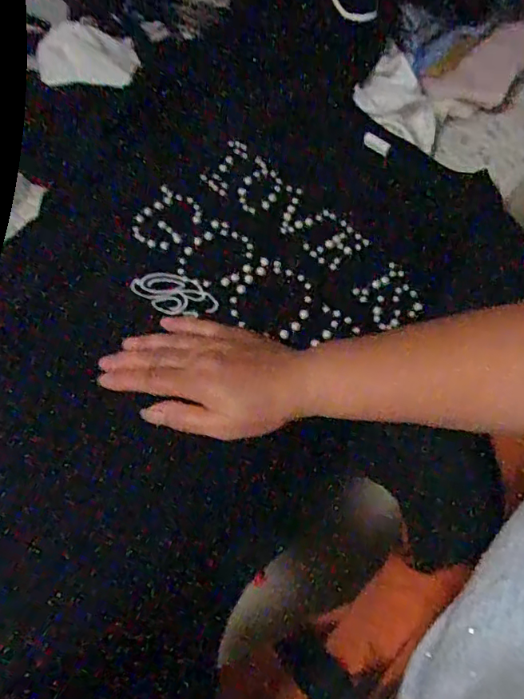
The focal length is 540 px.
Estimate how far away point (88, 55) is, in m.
0.66
